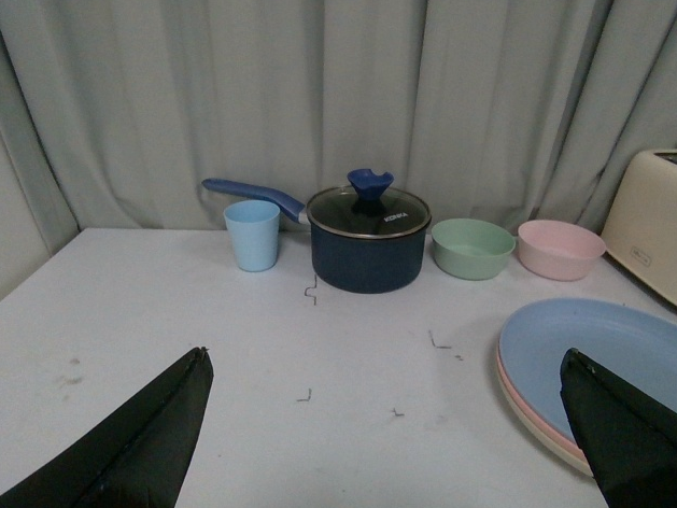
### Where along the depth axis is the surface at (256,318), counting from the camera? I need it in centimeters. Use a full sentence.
Measured from the camera, the surface at (256,318) is 52.8 centimeters away.

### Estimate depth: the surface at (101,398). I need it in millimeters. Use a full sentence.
In camera coordinates, the surface at (101,398) has a depth of 416 millimeters.

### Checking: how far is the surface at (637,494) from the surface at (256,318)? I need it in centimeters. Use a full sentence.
Measured in 3D, the distance from the surface at (637,494) to the surface at (256,318) is 47.8 centimeters.

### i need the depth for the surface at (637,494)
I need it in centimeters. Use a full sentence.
The surface at (637,494) appears at a camera distance of 7.7 centimeters.

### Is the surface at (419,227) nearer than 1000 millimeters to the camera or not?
Yes.

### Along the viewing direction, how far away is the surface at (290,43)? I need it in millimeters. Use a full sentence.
From where the picture was taken, the surface at (290,43) is about 552 millimeters away.

